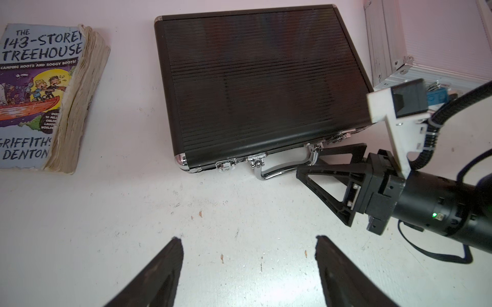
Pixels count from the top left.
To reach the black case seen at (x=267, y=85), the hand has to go right.
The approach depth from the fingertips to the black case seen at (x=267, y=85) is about 19 cm.
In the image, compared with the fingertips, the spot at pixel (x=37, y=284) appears lower.
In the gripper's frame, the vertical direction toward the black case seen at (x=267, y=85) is up.
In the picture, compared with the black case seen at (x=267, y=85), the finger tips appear lower.
